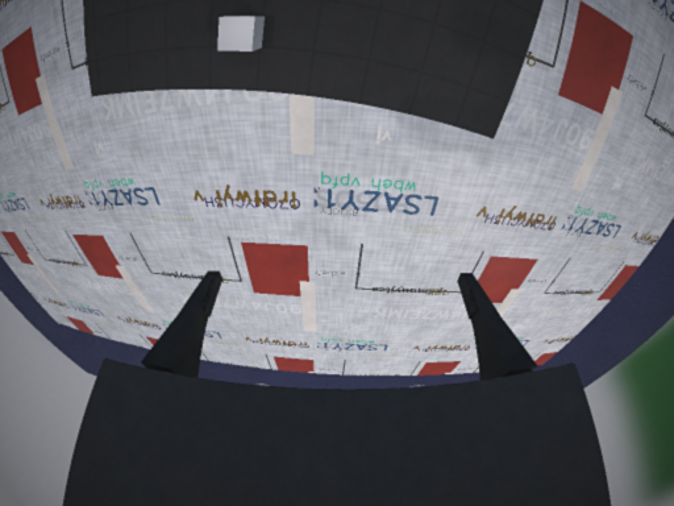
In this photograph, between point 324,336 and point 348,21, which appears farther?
point 324,336

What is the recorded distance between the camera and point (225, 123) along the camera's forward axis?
11.94 inches

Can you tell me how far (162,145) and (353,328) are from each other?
0.48m

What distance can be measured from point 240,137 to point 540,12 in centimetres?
37.3

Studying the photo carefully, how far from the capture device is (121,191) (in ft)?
1.21

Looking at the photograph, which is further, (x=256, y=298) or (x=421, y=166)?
(x=256, y=298)

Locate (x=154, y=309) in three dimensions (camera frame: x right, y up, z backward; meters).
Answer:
(-0.432, -0.132, -0.600)

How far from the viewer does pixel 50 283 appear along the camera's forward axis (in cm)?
58.1

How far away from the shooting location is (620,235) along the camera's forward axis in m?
0.38

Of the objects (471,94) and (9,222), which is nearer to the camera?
(471,94)

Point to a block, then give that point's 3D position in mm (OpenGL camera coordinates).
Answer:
(240, 33), at (-87, 198, -205)

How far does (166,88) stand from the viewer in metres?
0.27

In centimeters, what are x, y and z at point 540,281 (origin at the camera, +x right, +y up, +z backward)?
(39.6, -5.5, -48.0)

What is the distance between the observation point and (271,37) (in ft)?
0.77

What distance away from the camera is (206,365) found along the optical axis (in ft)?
8.15

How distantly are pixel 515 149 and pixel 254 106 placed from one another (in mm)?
315

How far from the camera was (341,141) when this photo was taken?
32.0 centimetres

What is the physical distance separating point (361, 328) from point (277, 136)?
423 mm
